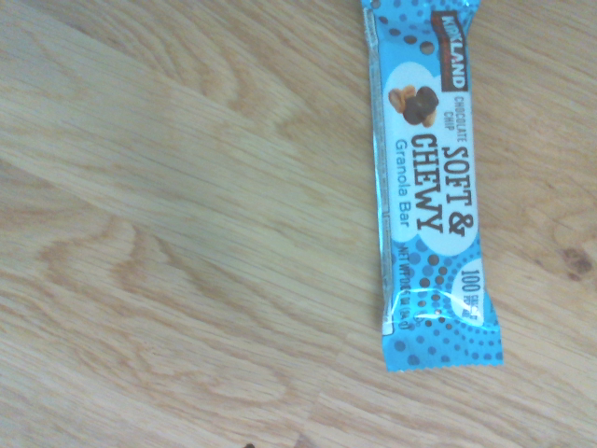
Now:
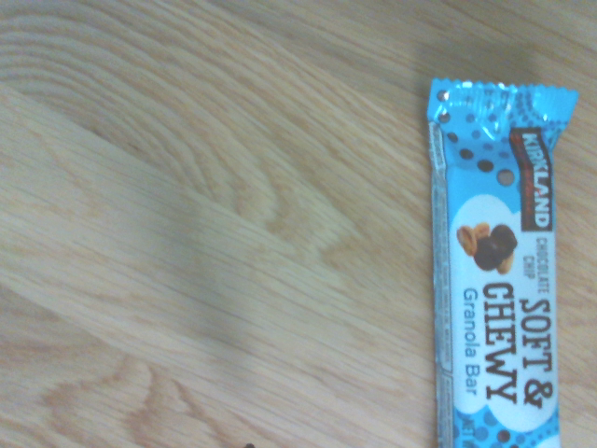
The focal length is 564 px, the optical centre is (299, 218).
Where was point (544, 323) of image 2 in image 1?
[463, 166]
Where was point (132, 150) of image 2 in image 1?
[111, 43]
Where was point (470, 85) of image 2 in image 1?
out of view
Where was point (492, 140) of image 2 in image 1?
[417, 22]
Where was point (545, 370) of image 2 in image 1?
[465, 204]
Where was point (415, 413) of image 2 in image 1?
[363, 258]
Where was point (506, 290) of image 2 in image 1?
[430, 140]
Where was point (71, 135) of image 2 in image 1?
[58, 31]
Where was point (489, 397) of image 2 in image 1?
[419, 227]
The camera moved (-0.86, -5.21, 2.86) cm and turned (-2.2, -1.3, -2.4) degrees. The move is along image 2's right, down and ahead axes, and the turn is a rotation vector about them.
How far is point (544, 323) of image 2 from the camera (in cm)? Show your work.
Same point in image 1: (463, 166)
Lens distortion: small
With the camera's turn undone = (463, 166) rotated by (2.2, 1.3, 2.4) degrees = (480, 151)
Disparity in y = 151 - 323 = -172 px
Pixels from centre = 151 - 218 = -67 px
Depth = (focal length × move down - pixels from centre × move ahead) / disparity = (564 × (-5.21) - (-67) × 2.86) / (-172) = (-2938.44 - (-191.62)) / (-172) = -2746.82 / (-172) = 16.0 cm
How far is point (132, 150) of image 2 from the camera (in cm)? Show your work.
Same point in image 1: (111, 43)
Lens distortion: small
With the camera's turn undone = (111, 43) rotated by (2.2, 1.3, 2.4) degrees = (131, 13)
Disparity in y = 13 - 150 = -137 px
Pixels from centre = 13 - 218 = -205 px
Depth = (focal length × move down - pixels from centre × move ahead) / disparity = (564 × (-5.21) - (-205) × 2.86) / (-137) = (-2938.44 - (-586.3)) / (-137) = -2352.14 / (-137) = 17.2 cm
